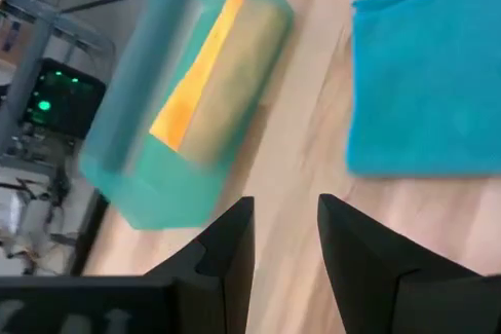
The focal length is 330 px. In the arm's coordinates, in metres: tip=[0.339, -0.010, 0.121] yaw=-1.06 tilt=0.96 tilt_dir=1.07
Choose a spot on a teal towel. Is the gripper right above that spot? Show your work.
Teal towel: pixel (465, 77)
Going straight down, the gripper lands at: (398, 251)
Offset right in the image: about 0.060 m
Offset up in the image: about 0.099 m
Image right, in the arm's axes = (cos(yaw), sin(yaw)) = (cos(-1.06), sin(-1.06)) = (0.489, -0.872)
Image up, in the arm's axes = (-sin(yaw), cos(yaw)) = (0.872, 0.489)
Move = offset right * image right + offset up * image up = 0.060 * (0.489, -0.872) + 0.099 * (0.872, 0.489) = (0.116, -0.004) m
Goal = tip + move = (0.339, -0.010) + (0.116, -0.004) = (0.455, -0.014) m
Distance to move = sqrt(0.116^2 + (-0.004)^2) = 0.116 m
Lined up (within 0.02 m)? 0.116 >= 0.02, so no
